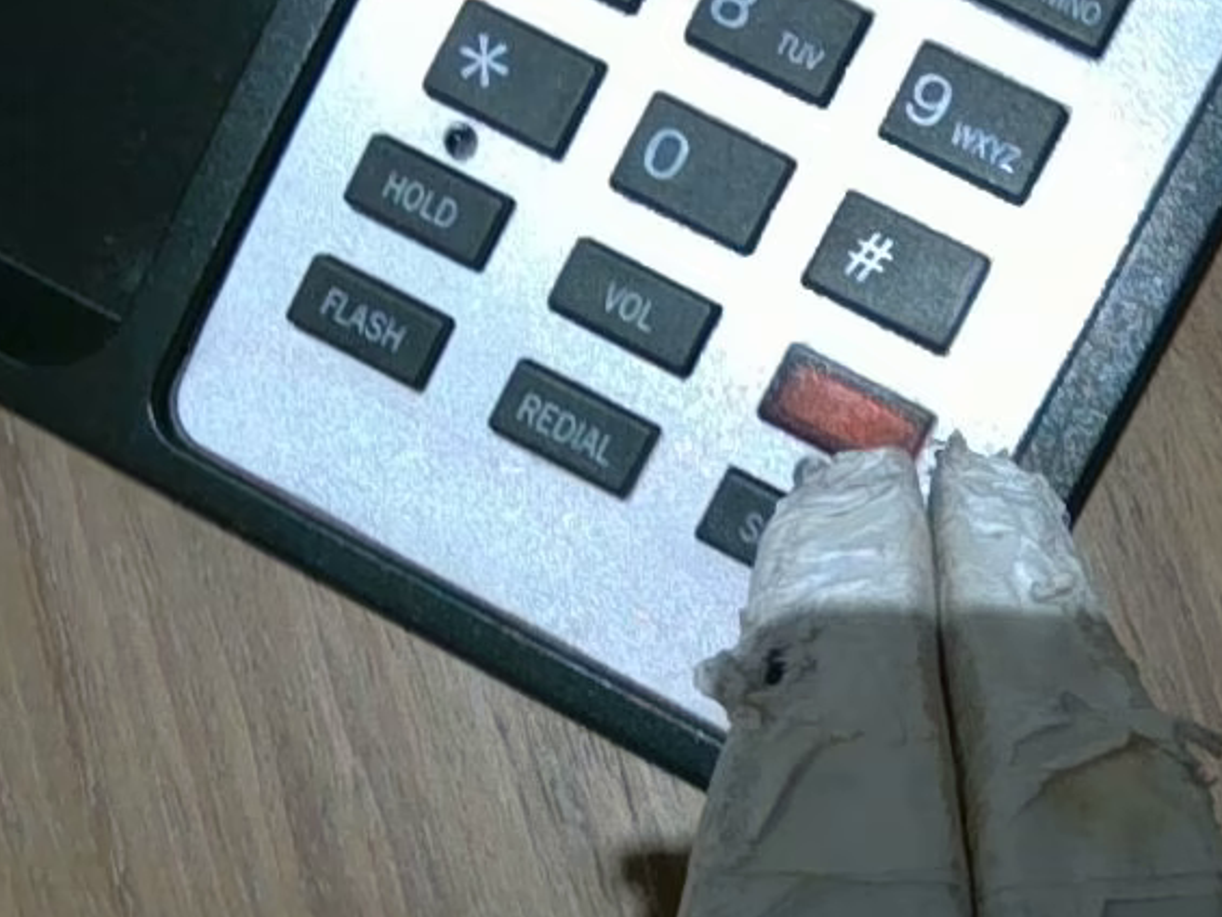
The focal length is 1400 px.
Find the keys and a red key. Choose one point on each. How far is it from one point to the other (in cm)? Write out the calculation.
Keys: pixel (710, 163), depth ≈ 12.9 cm
Red key: pixel (840, 401), depth ≈ 13.0 cm
Gap across the image ≈ 2.5 cm
Depth gap = 13.0 - 12.9 = 0.1 cm
Straight-line distance = sqrt(gap across the image^2 + depth gap^2) = sqrt(2.5^2 + 0.1^2) = 2.5 cm
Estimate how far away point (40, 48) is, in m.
0.142
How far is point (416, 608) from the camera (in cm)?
13.4
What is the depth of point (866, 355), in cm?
13.0
